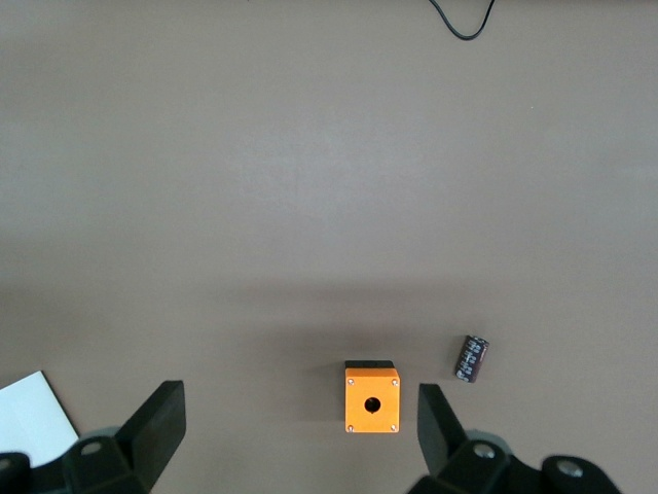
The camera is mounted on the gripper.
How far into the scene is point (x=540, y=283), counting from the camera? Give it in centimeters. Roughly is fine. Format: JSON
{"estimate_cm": 58}
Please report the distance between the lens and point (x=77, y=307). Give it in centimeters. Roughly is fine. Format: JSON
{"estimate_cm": 59}
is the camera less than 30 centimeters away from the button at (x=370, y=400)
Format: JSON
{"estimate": false}
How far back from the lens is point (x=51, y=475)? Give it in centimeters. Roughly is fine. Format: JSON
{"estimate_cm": 10}
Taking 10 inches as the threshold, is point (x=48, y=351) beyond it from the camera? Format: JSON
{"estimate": true}
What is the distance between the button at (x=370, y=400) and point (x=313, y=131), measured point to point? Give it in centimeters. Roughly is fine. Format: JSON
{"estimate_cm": 39}
